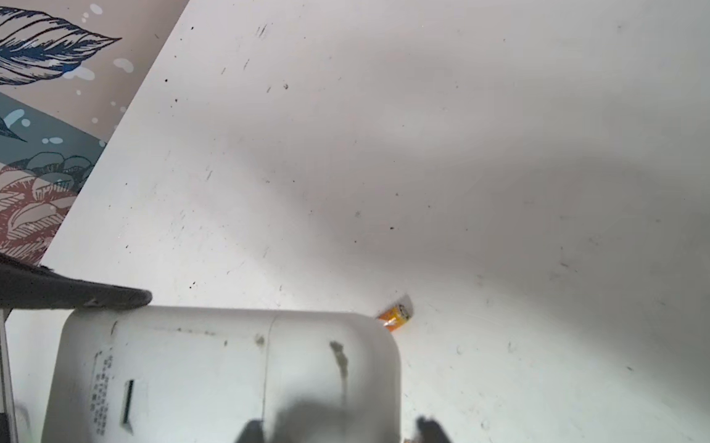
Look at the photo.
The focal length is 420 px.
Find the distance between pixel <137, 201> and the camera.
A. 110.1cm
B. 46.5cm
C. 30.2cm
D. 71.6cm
B
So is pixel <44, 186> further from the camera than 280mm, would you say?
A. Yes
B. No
A
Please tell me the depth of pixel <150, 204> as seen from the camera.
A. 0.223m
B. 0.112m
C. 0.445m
C
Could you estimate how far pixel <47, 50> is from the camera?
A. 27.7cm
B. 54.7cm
B
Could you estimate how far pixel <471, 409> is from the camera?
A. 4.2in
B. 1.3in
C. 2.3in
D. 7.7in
D
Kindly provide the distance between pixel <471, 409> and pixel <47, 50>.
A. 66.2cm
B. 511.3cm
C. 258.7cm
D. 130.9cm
A
